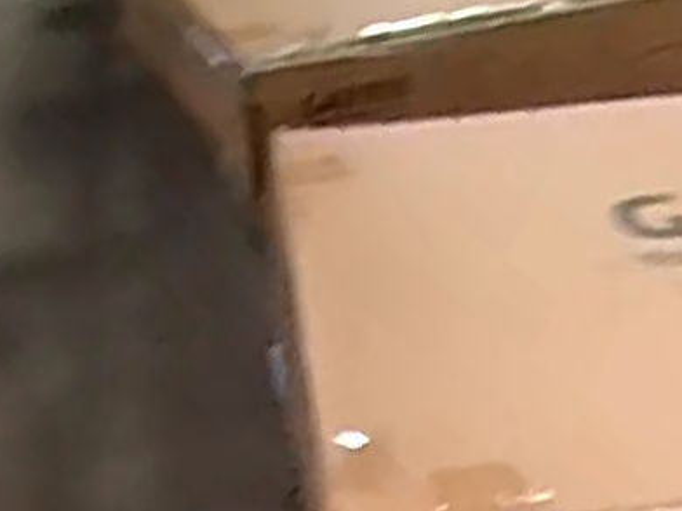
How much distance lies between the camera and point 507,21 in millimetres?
1536

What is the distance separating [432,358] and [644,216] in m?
0.240

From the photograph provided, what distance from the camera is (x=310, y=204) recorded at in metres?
0.988

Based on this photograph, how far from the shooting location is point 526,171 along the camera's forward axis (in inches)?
41.24

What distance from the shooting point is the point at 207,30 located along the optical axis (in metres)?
1.644

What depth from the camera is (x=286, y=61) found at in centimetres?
143.4

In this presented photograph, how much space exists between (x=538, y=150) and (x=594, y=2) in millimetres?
581

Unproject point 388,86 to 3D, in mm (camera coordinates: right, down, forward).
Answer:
(55, -194, 1496)

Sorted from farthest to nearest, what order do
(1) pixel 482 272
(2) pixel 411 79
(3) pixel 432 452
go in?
(2) pixel 411 79 → (1) pixel 482 272 → (3) pixel 432 452

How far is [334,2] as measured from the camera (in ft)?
5.949

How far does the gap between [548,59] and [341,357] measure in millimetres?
826

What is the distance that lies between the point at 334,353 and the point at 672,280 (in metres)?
0.272

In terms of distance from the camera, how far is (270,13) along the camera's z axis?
1805mm

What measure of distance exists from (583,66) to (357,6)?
0.370 meters

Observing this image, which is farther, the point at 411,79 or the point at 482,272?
the point at 411,79

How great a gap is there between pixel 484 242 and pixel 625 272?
4.16 inches

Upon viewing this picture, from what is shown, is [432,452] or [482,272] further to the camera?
[482,272]

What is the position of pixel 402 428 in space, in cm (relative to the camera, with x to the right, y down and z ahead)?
(3.9, 11.0, 83.5)

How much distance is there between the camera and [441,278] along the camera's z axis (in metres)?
0.914

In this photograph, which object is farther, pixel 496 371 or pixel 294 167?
pixel 294 167

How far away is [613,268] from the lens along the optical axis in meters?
0.968

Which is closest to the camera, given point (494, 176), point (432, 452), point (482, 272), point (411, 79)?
point (432, 452)

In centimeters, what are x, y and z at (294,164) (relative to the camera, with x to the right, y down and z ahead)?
(-3.9, -7.6, 108.9)
